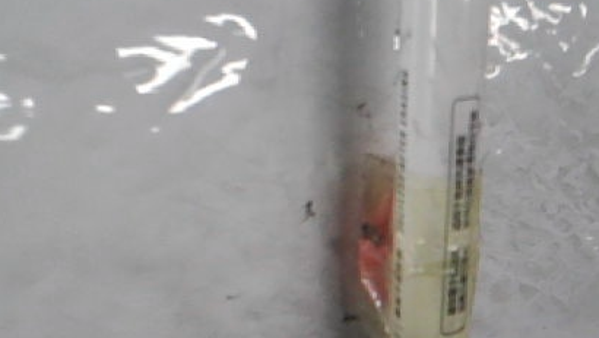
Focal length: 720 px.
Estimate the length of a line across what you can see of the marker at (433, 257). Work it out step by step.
Real span ≈ 1.5 cm
Endpoints: (392, 257), (477, 259)
Span in pixels = √((477 - 392)² + (259 - 257)²) = 85 px
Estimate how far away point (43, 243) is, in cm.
11.9
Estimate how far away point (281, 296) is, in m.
0.15
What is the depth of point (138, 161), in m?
0.12
